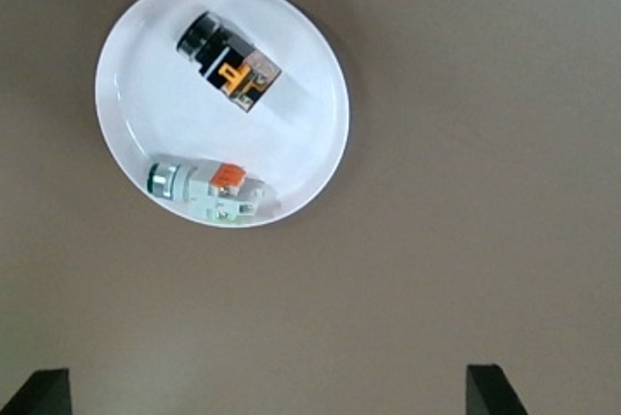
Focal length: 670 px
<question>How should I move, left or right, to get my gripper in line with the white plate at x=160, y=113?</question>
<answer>left</answer>
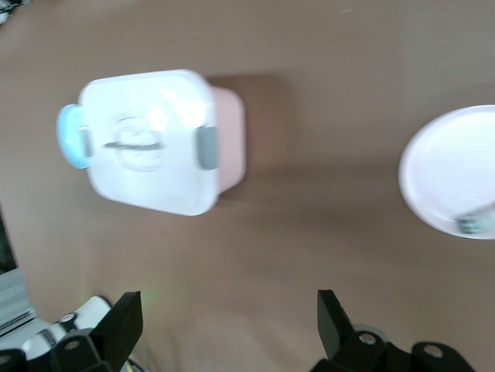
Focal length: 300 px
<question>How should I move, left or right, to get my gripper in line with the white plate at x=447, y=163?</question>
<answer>right</answer>
